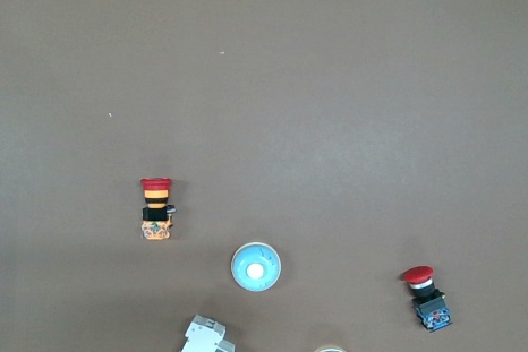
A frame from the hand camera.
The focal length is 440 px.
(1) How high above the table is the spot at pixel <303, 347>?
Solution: It's 0.0 centimeters up.
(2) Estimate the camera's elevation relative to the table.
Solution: The camera is at 57.4 centimeters.
